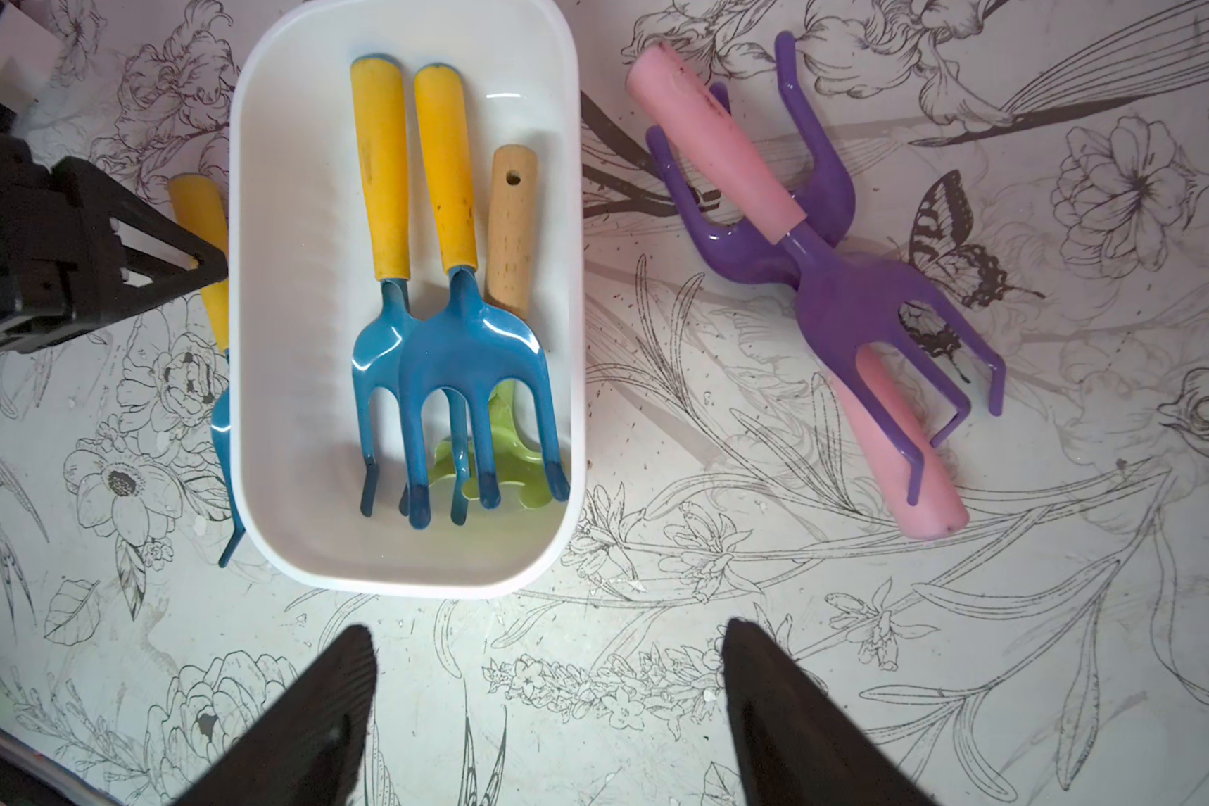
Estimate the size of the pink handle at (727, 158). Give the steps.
Actual size ≈ 9.8 cm
Opposite edges: (639, 57), (790, 230)
Size in pixels = √((790 - 639)² + (230 - 57)²) = 230 px
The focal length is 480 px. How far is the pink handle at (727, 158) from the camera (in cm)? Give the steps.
Distance = focal length × actual size / size in pixels = 480 × 9.8 / 230 = 20.5 cm
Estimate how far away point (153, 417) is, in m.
0.307
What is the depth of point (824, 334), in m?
0.192
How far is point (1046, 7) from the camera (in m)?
0.210
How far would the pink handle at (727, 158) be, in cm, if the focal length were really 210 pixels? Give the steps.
Distance = focal length × actual size / size in pixels = 210 × 9.8 / 230 = 8.9 cm
